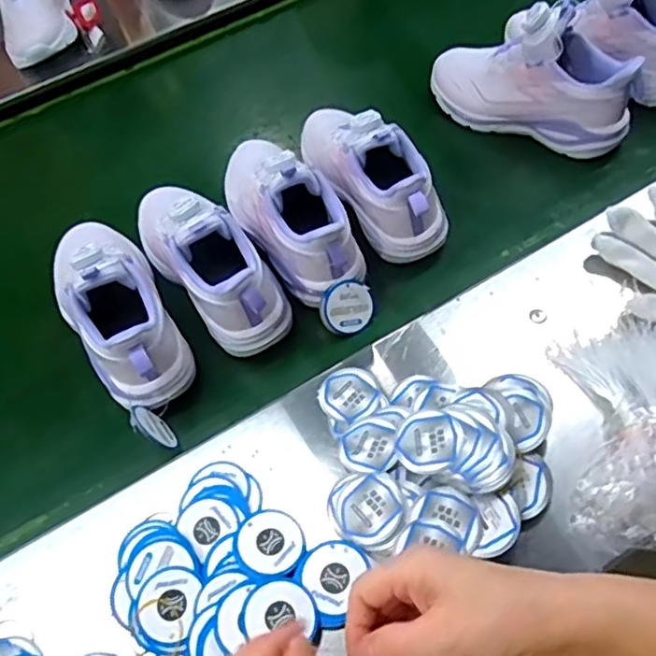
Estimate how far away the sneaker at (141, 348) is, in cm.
55.6
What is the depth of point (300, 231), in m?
0.545
